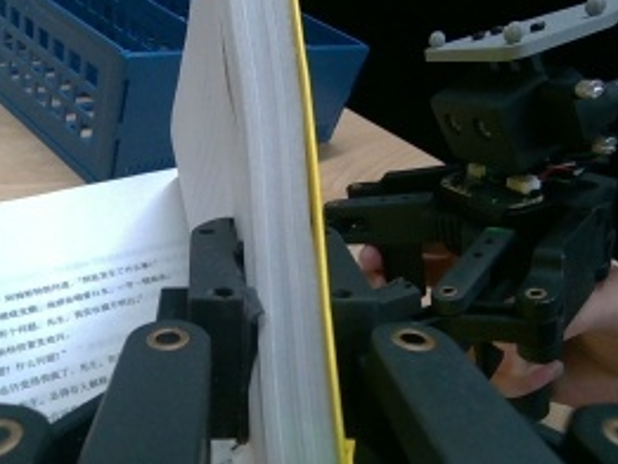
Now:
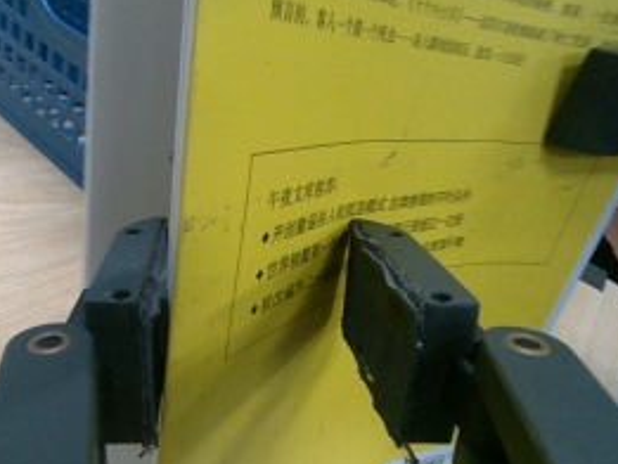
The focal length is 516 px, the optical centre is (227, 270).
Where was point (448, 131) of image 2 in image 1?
moved
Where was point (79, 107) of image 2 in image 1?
[66, 85]
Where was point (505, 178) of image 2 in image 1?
moved
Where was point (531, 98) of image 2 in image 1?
moved
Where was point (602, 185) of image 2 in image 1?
moved
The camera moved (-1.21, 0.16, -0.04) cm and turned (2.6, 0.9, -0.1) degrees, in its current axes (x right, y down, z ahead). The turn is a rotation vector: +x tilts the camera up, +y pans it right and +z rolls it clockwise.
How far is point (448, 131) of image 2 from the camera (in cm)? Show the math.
Same point in image 1: it moved, so can't triangulate
Depth ~ 10.9 cm
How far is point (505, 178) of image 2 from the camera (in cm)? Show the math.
Same point in image 1: it moved, so can't triangulate
Depth ~ 13.6 cm
